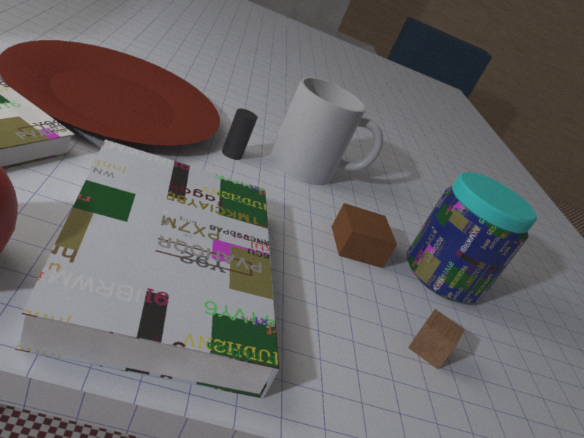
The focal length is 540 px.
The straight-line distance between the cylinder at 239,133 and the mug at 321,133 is 3 in.
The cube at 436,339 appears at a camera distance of 16 in.
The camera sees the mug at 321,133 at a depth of 22 in.
